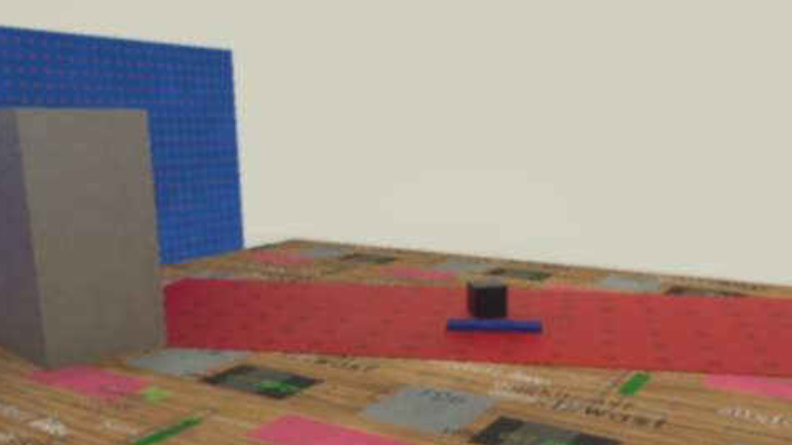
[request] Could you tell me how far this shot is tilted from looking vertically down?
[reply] 82 degrees.
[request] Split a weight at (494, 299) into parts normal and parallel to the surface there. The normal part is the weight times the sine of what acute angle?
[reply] 0 degrees.
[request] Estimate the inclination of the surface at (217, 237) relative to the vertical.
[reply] 0 degrees.
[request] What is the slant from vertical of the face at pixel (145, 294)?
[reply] 0 degrees.
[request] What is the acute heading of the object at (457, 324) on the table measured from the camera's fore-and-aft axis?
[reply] 80 degrees.
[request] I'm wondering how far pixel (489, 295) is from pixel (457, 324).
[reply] 44 mm.
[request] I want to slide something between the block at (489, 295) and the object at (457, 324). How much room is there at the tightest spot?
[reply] 18 mm.
